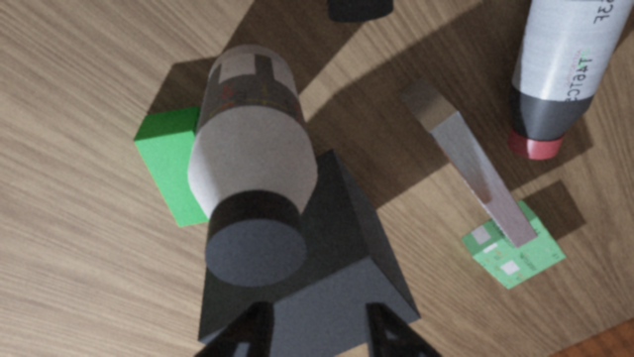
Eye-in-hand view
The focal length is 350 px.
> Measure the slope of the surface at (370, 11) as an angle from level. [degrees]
4
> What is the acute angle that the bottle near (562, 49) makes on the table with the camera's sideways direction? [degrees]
84
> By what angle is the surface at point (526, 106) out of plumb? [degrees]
22
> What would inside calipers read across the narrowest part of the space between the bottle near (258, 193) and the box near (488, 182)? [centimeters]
6.6
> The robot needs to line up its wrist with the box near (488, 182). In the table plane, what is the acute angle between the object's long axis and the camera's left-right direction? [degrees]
50
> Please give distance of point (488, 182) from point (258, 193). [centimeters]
16.3
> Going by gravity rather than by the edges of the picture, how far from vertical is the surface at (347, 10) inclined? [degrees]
54
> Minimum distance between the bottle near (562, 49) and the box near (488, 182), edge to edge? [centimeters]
1.8
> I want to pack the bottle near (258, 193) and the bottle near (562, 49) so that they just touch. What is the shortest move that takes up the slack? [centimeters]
12.9
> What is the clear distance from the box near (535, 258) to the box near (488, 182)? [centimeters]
1.9
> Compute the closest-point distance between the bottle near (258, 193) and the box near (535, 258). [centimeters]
20.7
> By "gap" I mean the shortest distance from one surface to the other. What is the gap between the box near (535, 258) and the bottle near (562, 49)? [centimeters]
7.5
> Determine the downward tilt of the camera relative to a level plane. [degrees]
51
